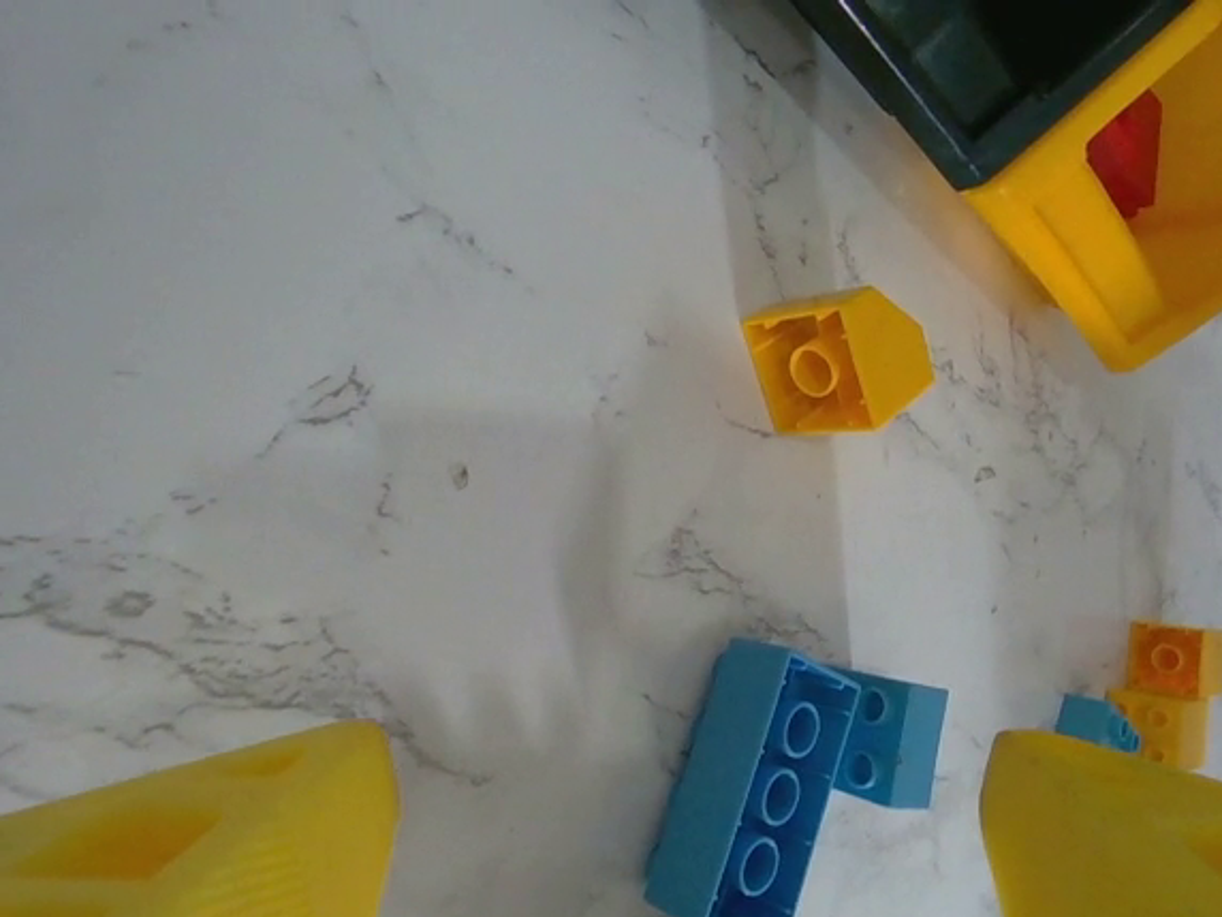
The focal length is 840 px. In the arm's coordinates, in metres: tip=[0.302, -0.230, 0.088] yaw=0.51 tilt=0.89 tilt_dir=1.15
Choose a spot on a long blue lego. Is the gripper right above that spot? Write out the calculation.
Long blue lego: at (765, 791)
Spot straight below the gripper: (389, 660)
Offset right in the picture ≈ 0.078 m
Offset up in the picture ≈ -0.037 m
Picture right, in the arm's axes = (cos(yaw), sin(yaw)) = (cos(0.51), sin(0.51)) = (0.873, 0.488)
Picture up, in the arm's axes = (-sin(yaw), cos(yaw)) = (-0.488, 0.873)
Move = offset right × picture right + offset up × picture up = 0.078 × (0.873, 0.488) + (-0.037) × (-0.488, 0.873) = (0.086, 0.006) m
Goal = tip + move = (0.302, -0.230) + (0.086, 0.006) = (0.388, -0.224) m
Length of the move = √(0.086² + 0.006²) = 0.086 m
Lined up (within 0.02 m)? 0.086 ≥ 0.02, so no
